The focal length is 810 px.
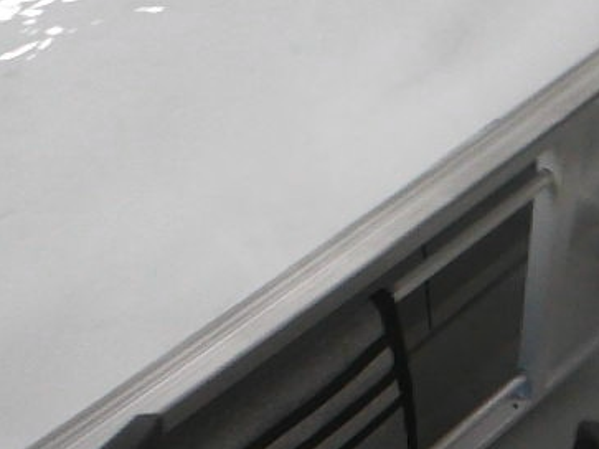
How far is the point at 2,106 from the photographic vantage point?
0.282 meters

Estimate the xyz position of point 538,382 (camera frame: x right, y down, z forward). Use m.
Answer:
(0.213, 0.140, 0.708)

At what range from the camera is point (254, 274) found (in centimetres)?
33.1

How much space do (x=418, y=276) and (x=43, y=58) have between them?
253mm

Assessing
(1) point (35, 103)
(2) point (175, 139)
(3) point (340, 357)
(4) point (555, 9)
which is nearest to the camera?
(1) point (35, 103)

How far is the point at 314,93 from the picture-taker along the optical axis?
329 mm

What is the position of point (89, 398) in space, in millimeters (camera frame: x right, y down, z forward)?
(-78, 65, 311)

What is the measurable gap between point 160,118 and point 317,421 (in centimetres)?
23.8

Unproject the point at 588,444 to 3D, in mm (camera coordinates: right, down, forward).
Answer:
(37, 29, 102)

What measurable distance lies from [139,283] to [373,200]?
0.104 metres

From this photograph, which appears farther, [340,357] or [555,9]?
[340,357]

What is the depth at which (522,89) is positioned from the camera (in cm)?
37.1

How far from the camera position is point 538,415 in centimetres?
116.8

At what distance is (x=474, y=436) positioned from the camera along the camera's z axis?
2.295 feet

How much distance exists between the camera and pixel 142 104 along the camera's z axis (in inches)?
11.85

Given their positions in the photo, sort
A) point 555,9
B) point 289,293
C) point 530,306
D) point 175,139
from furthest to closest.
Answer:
1. point 530,306
2. point 555,9
3. point 289,293
4. point 175,139

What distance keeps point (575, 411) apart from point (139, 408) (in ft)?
3.240

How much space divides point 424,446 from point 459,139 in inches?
14.95

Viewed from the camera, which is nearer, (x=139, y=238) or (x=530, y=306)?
(x=139, y=238)

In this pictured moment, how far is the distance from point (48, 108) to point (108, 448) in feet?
0.686

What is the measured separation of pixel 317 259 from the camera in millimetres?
341

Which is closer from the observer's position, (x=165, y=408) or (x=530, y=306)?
(x=165, y=408)

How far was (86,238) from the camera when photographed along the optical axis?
0.300m
